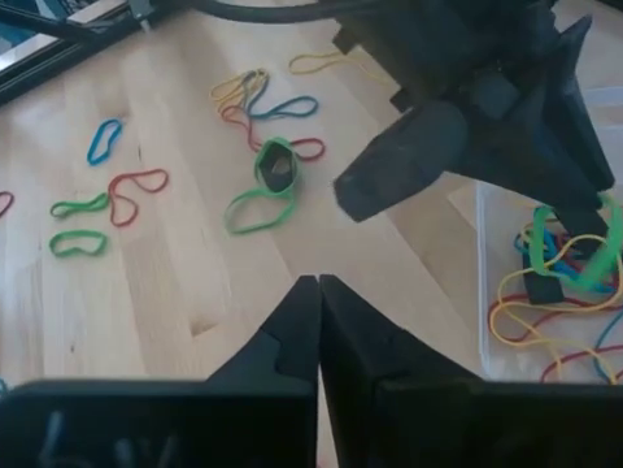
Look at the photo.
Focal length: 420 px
depth order the spot at pixel [312, 269] vs the spot at pixel [593, 274] - farther ... the spot at pixel [312, 269]
depth order the spot at pixel [223, 174] vs the spot at pixel [527, 69] - farther ... the spot at pixel [223, 174]
3D distance between the spot at pixel [550, 82] and the spot at pixel [527, 69] ... 1.2 centimeters
d(the spot at pixel [465, 39], the spot at pixel [593, 274]) ... 17.9 centimeters
the spot at pixel [550, 82] distance to camera ... 19.9 centimeters
estimated depth of the spot at pixel [465, 39] ... 18.0 centimeters
the spot at pixel [549, 63] depth estimate ... 19.8 centimeters
measured distance the spot at pixel [223, 174] to the spot at pixel [312, 269] ... 15.1 centimeters
